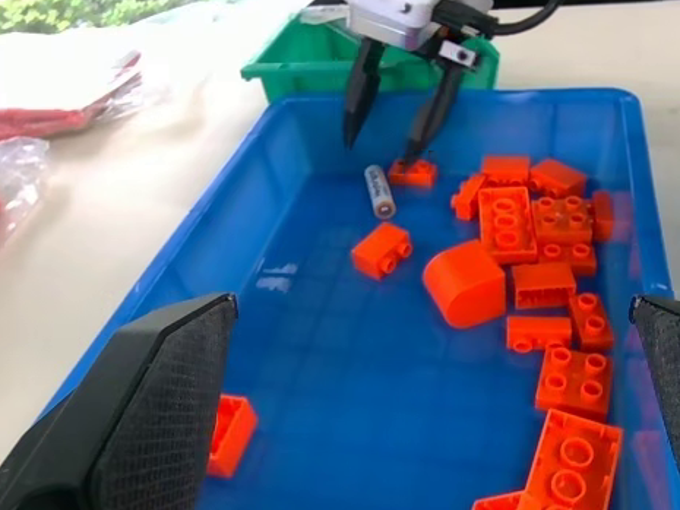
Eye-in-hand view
Input: Could you estimate how far the surface at [304, 165] is from the camera?
[A] 41 cm
[B] 111 cm
[C] 67 cm
[D] 25 cm
Output: A
Input: Could you estimate how far the surface at [202, 142] is from the camera?
[A] 50 cm
[B] 29 cm
[C] 156 cm
[D] 89 cm
Output: A
Input: Could you estimate how far the surface at [316, 341] is from the camera?
[A] 30 cm
[B] 15 cm
Output: A
